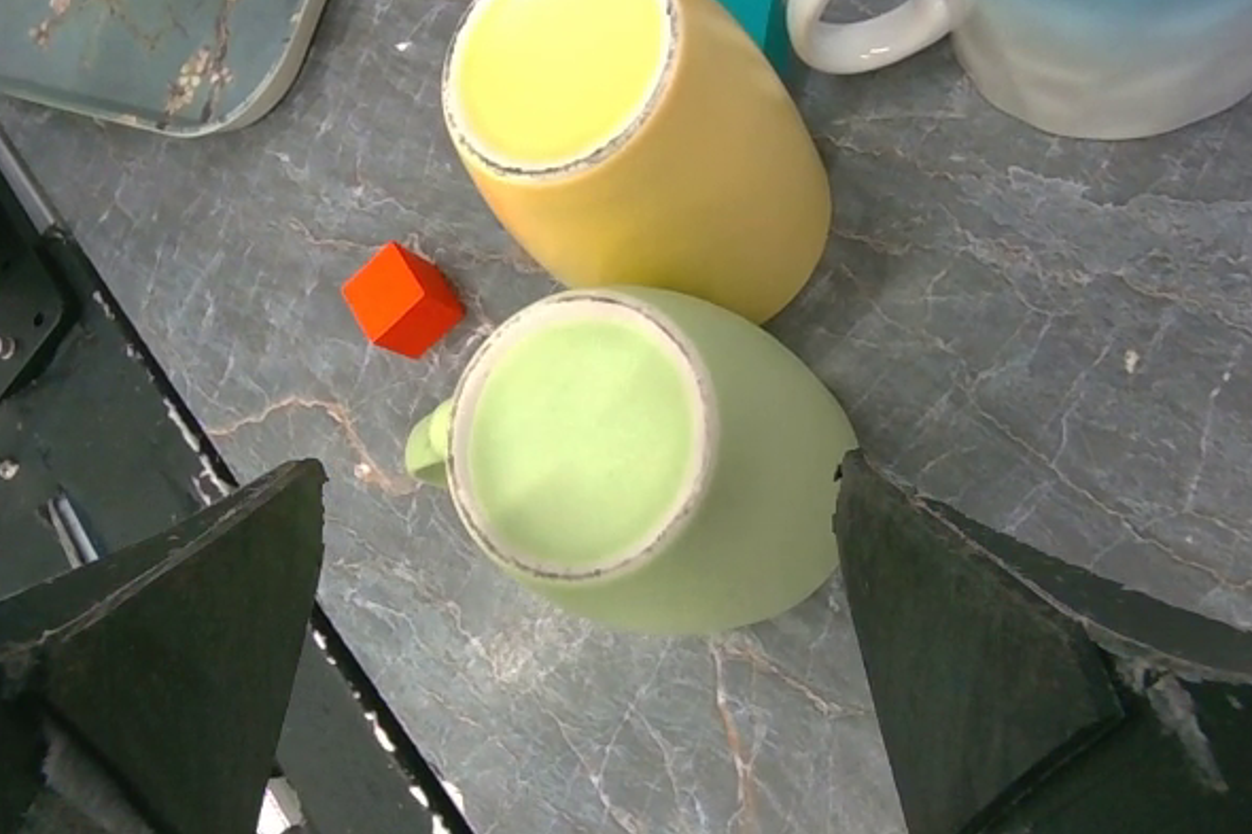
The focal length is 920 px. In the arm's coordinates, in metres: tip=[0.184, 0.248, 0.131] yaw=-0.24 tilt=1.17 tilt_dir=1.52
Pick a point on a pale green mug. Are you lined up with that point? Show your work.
Pale green mug: at (633, 444)
Spot straight below the gripper: (625, 491)
Gap right in the image ≈ 0.002 m
Gap up in the image ≈ 0.009 m
Image right, in the arm's axes = (cos(yaw), sin(yaw)) = (cos(-0.24), sin(-0.24)) = (0.971, -0.238)
Image up, in the arm's axes = (-sin(yaw), cos(yaw)) = (0.238, 0.971)
Move = gap right * image right + gap up * image up = 0.002 * (0.971, -0.238) + 0.009 * (0.238, 0.971) = (0.004, 0.008) m
Target = tip + move = (0.184, 0.248) + (0.004, 0.008) = (0.188, 0.256) m
Distance to move = sqrt(0.004^2 + 0.008^2) = 0.009 m
Lined up (within 0.02 m)? 0.009 < 0.02, so yes
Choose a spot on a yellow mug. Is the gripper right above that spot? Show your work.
Yellow mug: at (620, 111)
Spot straight below the gripper: (625, 491)
Gap right in the image ≈ 0.001 m
Gap up in the image ≈ 0.075 m
Image right, in the arm's axes = (cos(yaw), sin(yaw)) = (cos(-0.24), sin(-0.24)) = (0.971, -0.238)
Image up, in the arm's axes = (-sin(yaw), cos(yaw)) = (0.238, 0.971)
Move = gap right * image right + gap up * image up = 0.001 * (0.971, -0.238) + 0.075 * (0.238, 0.971) = (0.019, 0.073) m
Target = tip + move = (0.184, 0.248) + (0.019, 0.073) = (0.203, 0.321) m
Distance to move = sqrt(0.019^2 + 0.073^2) = 0.075 m
Lined up (within 0.02 m)? 0.075 >= 0.02, so no
